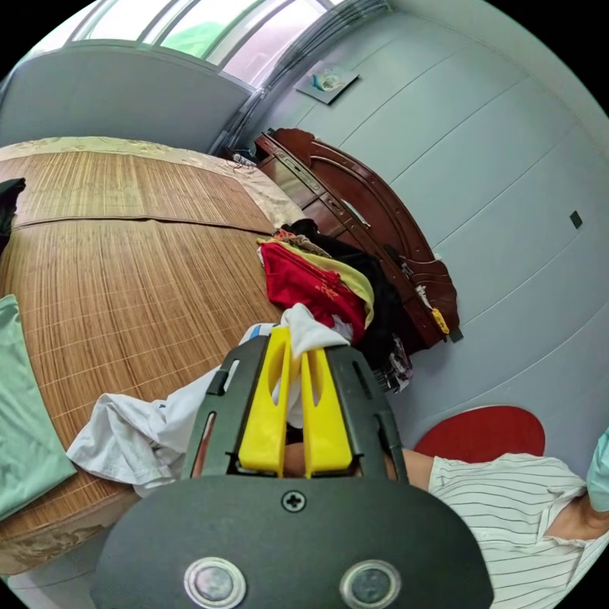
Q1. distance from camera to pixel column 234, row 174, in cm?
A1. Close to 168.8 cm.

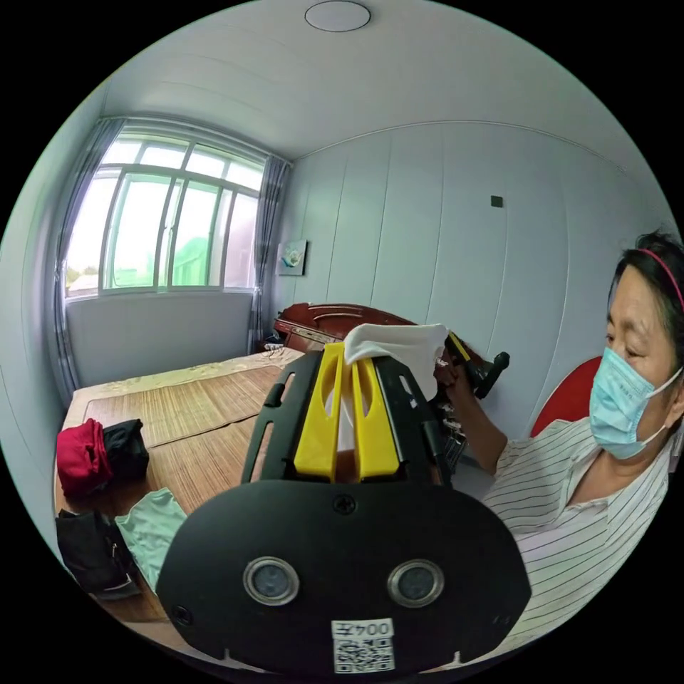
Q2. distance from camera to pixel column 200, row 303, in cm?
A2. Close to 232.7 cm.

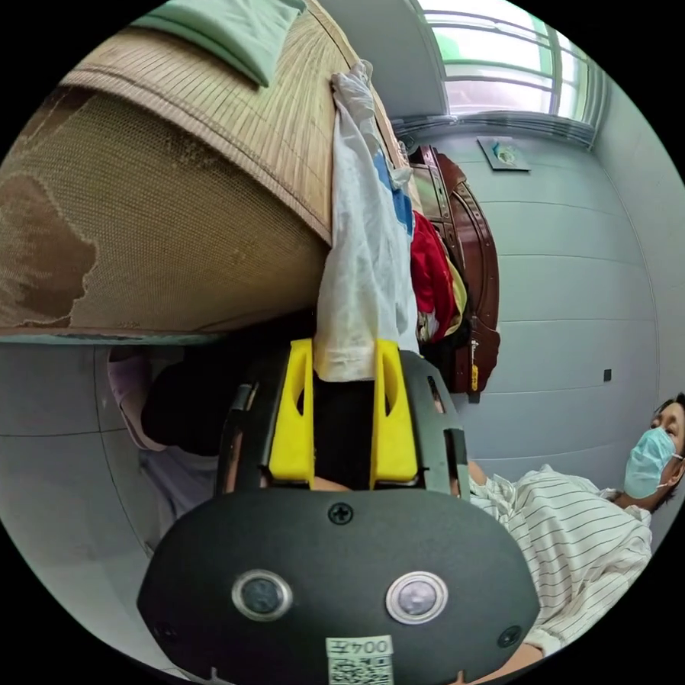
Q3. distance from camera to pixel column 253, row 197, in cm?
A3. Close to 9.9 cm.

